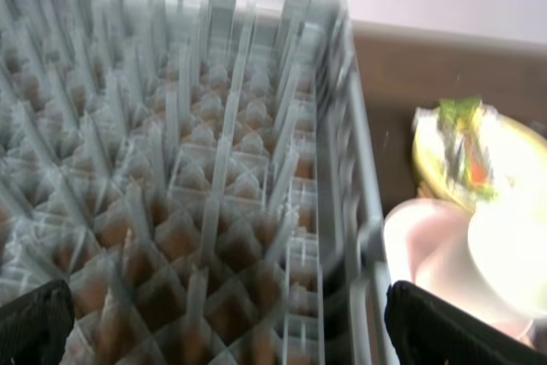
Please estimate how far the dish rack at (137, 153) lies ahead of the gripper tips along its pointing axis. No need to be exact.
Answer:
0.24 m
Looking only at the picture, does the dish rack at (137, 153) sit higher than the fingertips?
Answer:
yes
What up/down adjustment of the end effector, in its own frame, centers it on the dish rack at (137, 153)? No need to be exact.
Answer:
down: 0.05 m
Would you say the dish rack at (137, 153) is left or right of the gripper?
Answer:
left
